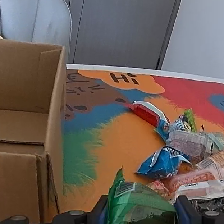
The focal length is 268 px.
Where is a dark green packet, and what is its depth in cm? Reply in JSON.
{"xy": [144, 221], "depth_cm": 12.7}
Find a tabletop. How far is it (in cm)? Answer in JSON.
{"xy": [220, 98], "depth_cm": 53.5}
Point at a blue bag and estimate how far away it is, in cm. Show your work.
Pixel: (162, 162)
Edges: (144, 176), (181, 152)
Apparent span = √((181 − 144)² + (176 − 152)²) = 44 px
Actual span ≈ 4.8 cm
Depth = focal length × actual span ÷ apparent span = 268 × 4.8 ÷ 44 = 29.2 cm
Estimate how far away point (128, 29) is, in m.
1.854
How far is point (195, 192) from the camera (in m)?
0.202
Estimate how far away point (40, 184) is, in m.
0.154
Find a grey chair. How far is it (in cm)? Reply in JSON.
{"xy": [4, 5], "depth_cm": 70.3}
